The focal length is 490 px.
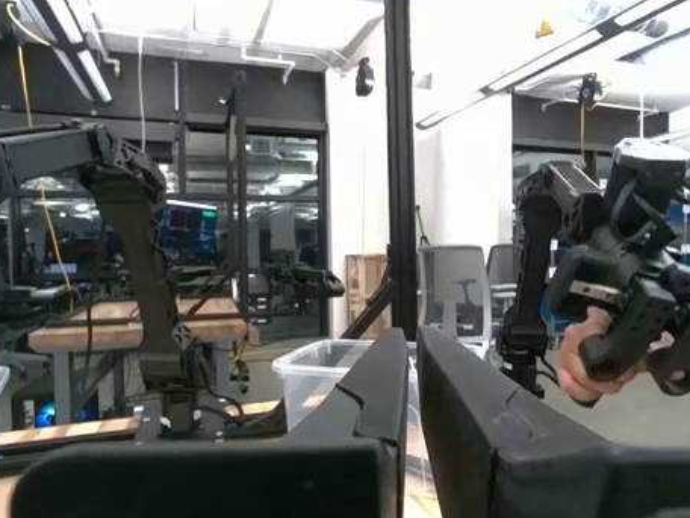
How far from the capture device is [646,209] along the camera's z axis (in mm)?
397

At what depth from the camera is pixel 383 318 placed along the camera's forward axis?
33.39 inches

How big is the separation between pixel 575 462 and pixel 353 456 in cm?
2.1

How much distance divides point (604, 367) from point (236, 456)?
1.375ft

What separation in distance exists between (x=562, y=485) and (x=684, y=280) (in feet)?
1.32

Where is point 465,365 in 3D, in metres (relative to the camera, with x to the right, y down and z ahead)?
(0.020, 0.018, 0.081)

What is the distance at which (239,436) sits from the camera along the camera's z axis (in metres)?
0.76

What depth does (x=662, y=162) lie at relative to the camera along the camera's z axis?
392 mm

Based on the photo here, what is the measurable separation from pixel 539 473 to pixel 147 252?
661 mm

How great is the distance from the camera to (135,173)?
0.62 m

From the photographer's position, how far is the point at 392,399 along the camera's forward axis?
0.231 feet

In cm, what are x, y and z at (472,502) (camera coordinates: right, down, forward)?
(1.8, 3.4, 6.7)

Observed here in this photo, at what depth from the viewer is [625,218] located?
0.41 metres

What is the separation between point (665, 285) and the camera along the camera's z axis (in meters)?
0.36

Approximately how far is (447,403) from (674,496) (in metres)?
0.04

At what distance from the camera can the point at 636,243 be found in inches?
15.71

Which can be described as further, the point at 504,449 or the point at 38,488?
the point at 504,449

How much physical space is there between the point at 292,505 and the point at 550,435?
0.04 m

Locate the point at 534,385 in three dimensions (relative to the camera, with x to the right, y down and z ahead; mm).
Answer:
(359, 239, 901)
